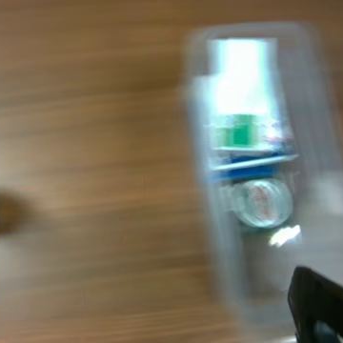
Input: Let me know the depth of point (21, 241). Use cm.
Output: roughly 35.6 centimetres
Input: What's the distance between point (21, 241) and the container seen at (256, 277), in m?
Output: roughly 0.290 metres
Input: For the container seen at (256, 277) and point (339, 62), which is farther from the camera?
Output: point (339, 62)
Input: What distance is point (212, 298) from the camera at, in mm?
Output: roughly 377 millimetres
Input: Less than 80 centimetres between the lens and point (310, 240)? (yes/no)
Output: yes
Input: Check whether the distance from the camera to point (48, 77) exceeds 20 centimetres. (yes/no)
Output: yes
